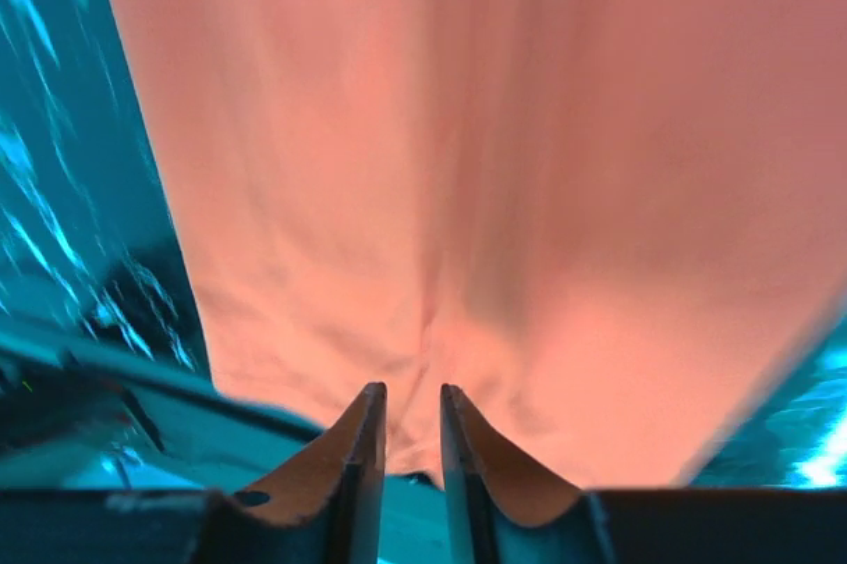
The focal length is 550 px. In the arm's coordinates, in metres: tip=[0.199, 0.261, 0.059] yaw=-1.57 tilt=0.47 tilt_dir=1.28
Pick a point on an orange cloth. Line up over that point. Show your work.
Orange cloth: at (566, 199)
Going straight down, the gripper lands at: (476, 291)
Error right in the image ≈ 0.023 m
Error up in the image ≈ 0.039 m
Image right, in the arm's axes = (cos(yaw), sin(yaw)) = (cos(-1.57), sin(-1.57)) = (0.001, -1.000)
Image up, in the arm's axes = (-sin(yaw), cos(yaw)) = (1.000, 0.001)
Move = error right · image right + error up · image up = 0.023 · (0.001, -1.000) + 0.039 · (1.000, 0.001) = (0.039, -0.023) m
Target = tip + move = (0.199, 0.261) + (0.039, -0.023) = (0.238, 0.238) m
Length of the move = √(0.039² + (-0.023)²) = 0.045 m
Already lined up (within 0.02 m)? 0.045 ≥ 0.02, so no
